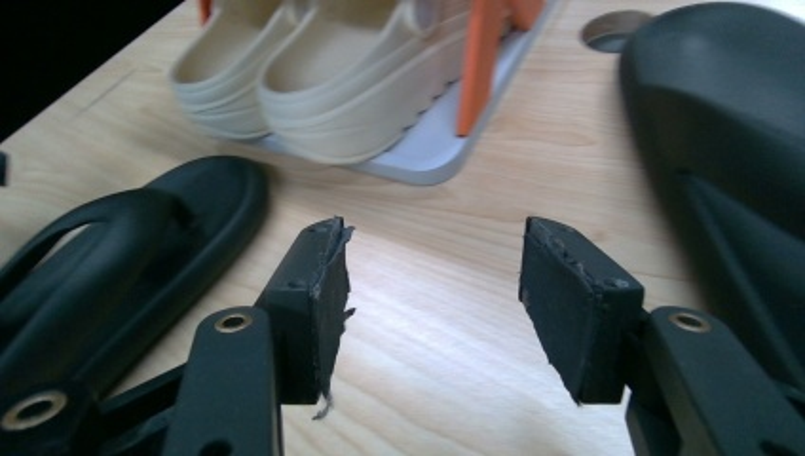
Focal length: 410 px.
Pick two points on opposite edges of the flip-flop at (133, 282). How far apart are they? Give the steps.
Real size ≈ 7.9 cm
Edge pixels: (64, 215), (174, 322)
Apparent size = sqrt((174 - 64)^2 + (322 - 215)^2) = 153 px
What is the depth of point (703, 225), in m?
0.158
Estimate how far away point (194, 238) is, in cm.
23.8
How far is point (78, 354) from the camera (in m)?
0.196
